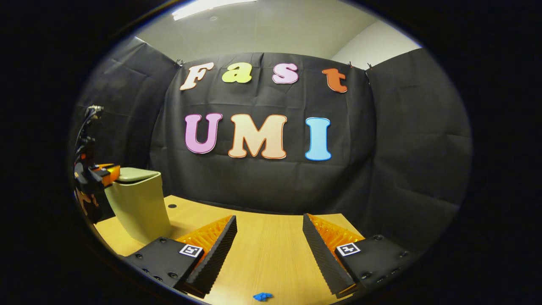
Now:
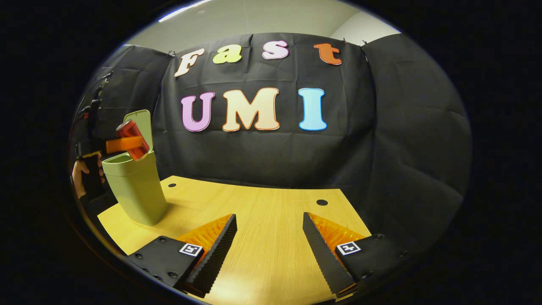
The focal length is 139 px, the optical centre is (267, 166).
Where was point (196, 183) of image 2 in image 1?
[199, 208]
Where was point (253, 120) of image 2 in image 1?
[260, 148]
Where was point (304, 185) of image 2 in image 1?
[306, 212]
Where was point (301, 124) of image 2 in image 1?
[307, 154]
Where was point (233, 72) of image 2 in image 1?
[242, 94]
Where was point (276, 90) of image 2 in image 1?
[284, 118]
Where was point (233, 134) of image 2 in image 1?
[239, 160]
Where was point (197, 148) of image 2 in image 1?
[199, 170]
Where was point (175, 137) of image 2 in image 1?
[176, 157]
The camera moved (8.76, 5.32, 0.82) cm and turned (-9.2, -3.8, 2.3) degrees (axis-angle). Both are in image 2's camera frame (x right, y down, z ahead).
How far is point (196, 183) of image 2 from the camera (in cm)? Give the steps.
In image 1: (199, 208)
Lens distortion: too large to triangulate
Estimated depth ~ 73.1 cm
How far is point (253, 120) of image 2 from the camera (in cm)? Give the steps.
In image 1: (260, 148)
Lens distortion: too large to triangulate
Estimated depth ~ 78.4 cm
